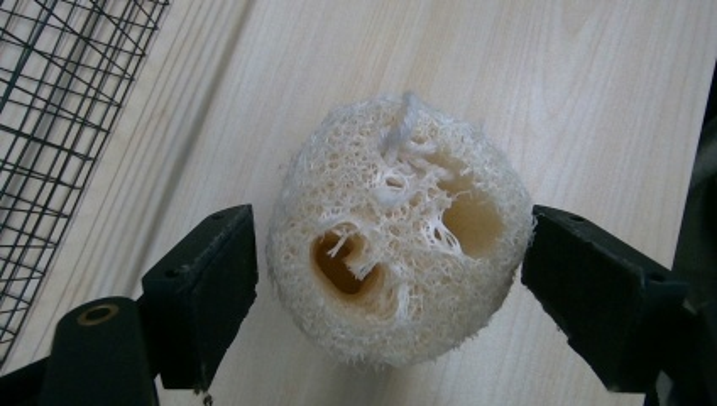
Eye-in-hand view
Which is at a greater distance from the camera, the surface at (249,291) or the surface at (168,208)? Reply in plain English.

The surface at (168,208), it's more distant.

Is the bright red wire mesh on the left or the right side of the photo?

The wire mesh is on the left side, but it is black rather than bright red.

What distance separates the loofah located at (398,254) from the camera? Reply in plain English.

Looks like 82 millimetres.

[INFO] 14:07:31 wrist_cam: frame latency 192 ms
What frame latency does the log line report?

The log line reports a frame latency of 192 ms.

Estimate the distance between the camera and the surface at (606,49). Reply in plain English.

Roughly 173 millimetres.

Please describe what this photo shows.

A pale, fibrous loofah piece with hollow openings sits between the black fingers of a gripper. Below it is a light surface with wood grain. Dark wire mesh is visible at the upper left.

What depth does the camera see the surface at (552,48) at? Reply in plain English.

172 millimetres, roughly.

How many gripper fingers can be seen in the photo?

Two gripper fingers can be seen, one on each side.

